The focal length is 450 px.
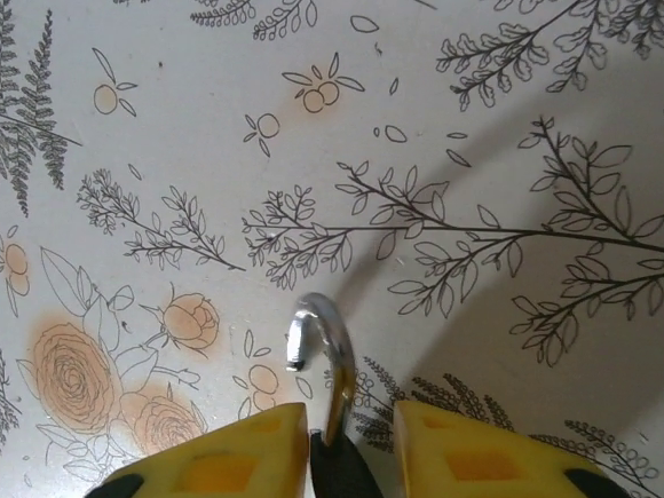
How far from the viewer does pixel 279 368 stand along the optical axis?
0.377 feet

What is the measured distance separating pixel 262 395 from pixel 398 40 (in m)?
0.092

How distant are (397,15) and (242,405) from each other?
103mm

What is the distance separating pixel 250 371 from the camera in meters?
0.119

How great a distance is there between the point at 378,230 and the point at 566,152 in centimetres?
4.0

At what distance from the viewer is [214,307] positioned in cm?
12.0

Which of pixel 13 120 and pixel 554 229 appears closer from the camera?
pixel 554 229

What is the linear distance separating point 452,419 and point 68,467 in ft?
0.479

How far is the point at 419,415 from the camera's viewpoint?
0.081 metres

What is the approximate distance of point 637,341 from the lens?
8.2 cm

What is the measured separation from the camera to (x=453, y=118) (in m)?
0.089

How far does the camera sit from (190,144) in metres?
0.115

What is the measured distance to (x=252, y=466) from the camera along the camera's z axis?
0.228 ft

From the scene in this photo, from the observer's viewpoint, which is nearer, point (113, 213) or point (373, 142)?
point (373, 142)

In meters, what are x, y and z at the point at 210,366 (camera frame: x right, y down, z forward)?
(-0.034, 0.033, 0.124)

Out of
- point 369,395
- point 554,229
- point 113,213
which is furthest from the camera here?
point 113,213

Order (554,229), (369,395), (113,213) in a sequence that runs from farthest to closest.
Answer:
(113,213), (369,395), (554,229)

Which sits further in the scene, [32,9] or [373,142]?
[32,9]

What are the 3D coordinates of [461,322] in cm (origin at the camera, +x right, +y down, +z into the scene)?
(2.8, 1.6, 9.4)

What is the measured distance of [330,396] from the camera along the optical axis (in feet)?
0.360

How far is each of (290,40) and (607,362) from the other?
9.4cm

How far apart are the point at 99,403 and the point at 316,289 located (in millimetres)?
91

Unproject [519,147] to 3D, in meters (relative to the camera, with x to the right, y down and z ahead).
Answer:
(0.036, -0.020, 0.085)
